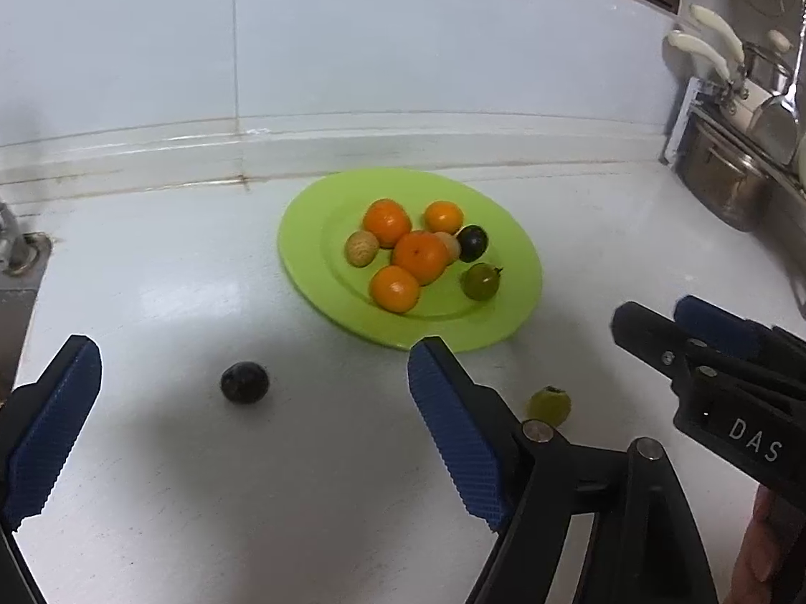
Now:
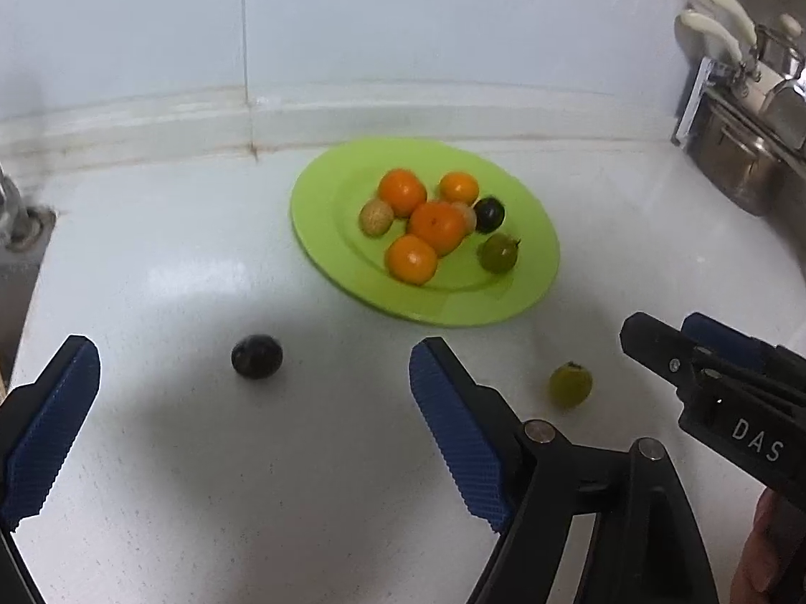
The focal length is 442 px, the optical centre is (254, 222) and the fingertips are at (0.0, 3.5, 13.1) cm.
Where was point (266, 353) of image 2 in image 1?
[253, 380]
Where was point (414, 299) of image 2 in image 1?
[397, 328]
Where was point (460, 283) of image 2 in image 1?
[442, 311]
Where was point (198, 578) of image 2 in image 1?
[188, 591]
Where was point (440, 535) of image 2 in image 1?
[423, 550]
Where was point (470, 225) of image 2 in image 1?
[452, 254]
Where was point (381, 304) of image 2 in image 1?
[365, 333]
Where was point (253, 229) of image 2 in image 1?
[242, 257]
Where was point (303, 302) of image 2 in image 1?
[290, 330]
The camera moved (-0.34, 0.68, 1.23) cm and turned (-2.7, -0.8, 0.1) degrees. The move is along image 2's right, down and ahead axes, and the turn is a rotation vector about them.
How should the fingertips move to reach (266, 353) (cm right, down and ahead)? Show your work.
Match in image 1: (253, 380)
Lens distortion: small
Without the rotation = (253, 380) rotated by (2.7, 0.8, -0.1) degrees = (259, 357)
Disparity in x = 259 − 266 = -7 px, too small to triangulate
Depth by eye ≈ 23.0 cm
Right of the camera ≈ 0.6 cm
Down from the camera ≈ 7.1 cm
Offset = (right, down, depth) − fingertips = (0.6, 7.1, 23.0) − (0.0, 3.5, 13.1) = (0.6, 3.6, 9.9) cm
Is that point where the fingertips would close? no
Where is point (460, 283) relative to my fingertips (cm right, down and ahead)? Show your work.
Match in image 1: (442, 311)
Lens distortion: too large to triangulate
Depth by eye ≈ 28.3 cm
Right of the camera ≈ 14.3 cm
Down from the camera ≈ 4.3 cm
Offset = (right, down, depth) − fingertips = (14.3, 4.3, 28.3) − (0.0, 3.5, 13.1) = (14.3, 0.8, 15.2) cm
Is that point where the fingertips would close? no
